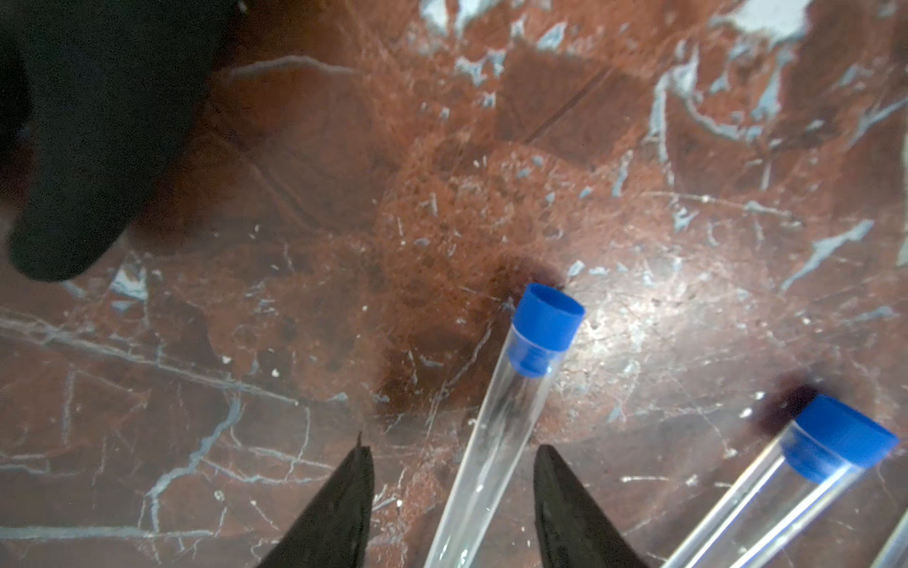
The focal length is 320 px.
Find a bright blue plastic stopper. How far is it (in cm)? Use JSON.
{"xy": [550, 314], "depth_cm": 7.4}
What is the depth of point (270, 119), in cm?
7.6
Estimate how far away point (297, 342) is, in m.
0.095
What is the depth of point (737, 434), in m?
0.097
